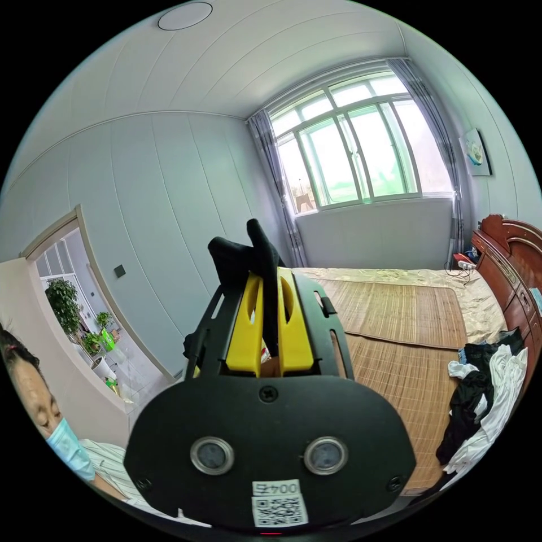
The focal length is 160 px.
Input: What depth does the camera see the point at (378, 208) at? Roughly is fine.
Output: Maybe 68 in.
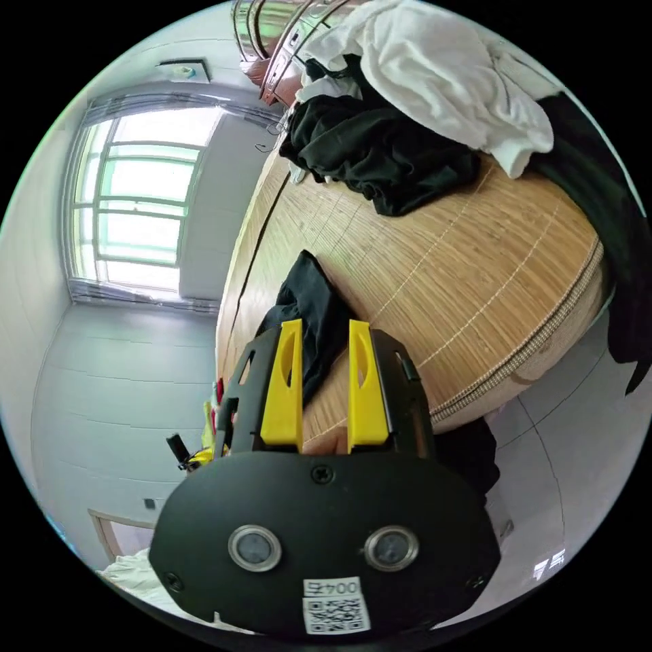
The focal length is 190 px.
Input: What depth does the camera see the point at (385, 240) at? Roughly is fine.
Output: Maybe 8 in.
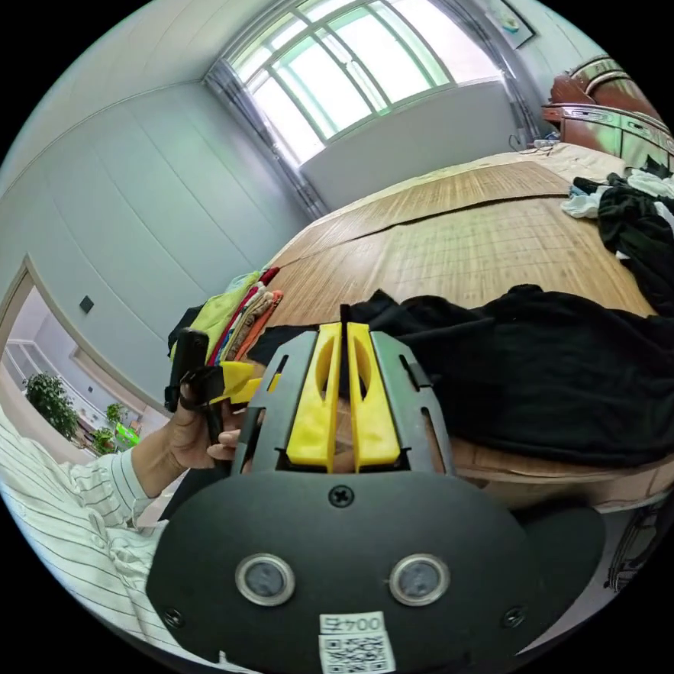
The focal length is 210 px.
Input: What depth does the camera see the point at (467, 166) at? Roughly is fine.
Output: Maybe 41 in.
